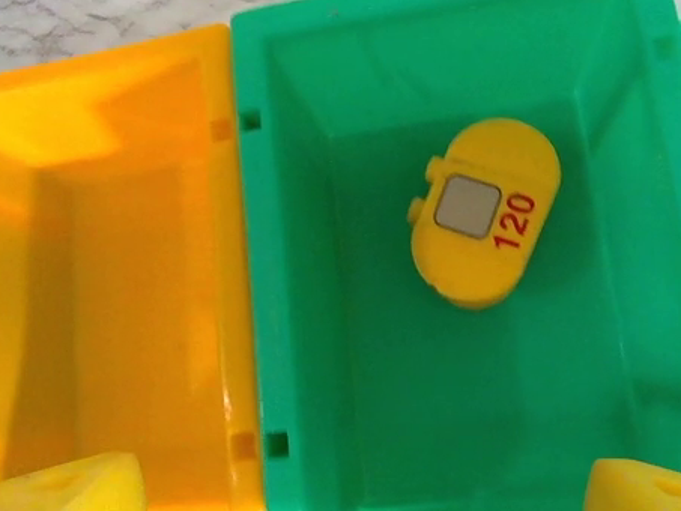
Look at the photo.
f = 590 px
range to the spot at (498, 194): 192 mm
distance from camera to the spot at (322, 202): 222 mm
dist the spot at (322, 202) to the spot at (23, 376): 130 mm
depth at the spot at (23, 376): 224 mm
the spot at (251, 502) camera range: 153 mm
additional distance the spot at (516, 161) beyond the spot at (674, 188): 47 mm
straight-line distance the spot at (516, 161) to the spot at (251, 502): 131 mm
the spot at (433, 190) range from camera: 198 mm
